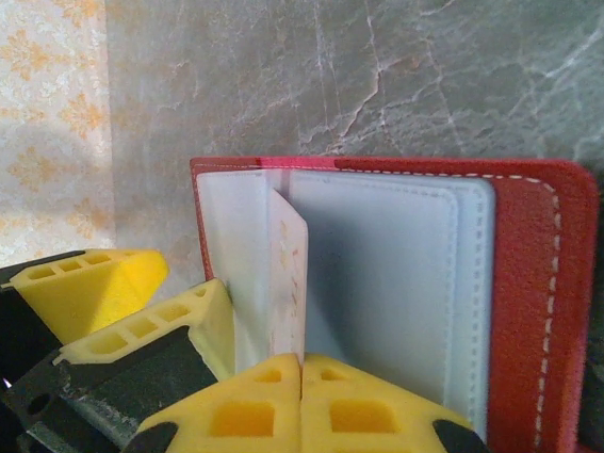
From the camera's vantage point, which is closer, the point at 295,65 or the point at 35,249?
the point at 295,65

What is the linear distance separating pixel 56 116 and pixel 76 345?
1.712ft

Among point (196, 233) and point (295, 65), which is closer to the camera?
point (295, 65)

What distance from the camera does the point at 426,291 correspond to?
0.244 ft

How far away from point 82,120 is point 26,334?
47.3 centimetres

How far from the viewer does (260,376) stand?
0.264 ft

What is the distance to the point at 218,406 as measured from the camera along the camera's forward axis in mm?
71

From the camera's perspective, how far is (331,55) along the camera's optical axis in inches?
4.24

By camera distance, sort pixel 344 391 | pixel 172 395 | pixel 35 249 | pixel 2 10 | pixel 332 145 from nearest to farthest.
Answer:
1. pixel 344 391
2. pixel 332 145
3. pixel 172 395
4. pixel 2 10
5. pixel 35 249

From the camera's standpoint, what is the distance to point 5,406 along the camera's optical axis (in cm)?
12.3

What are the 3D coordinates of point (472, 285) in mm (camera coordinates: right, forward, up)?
(27, 66, -9)

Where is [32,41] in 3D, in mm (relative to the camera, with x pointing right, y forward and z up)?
(-339, 515, 233)

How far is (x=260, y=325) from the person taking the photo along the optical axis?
0.144m

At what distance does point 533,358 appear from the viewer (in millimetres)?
60

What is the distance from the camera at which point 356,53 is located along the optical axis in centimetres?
9.9

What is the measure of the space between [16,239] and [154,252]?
465 millimetres

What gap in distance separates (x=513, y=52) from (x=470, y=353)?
49mm
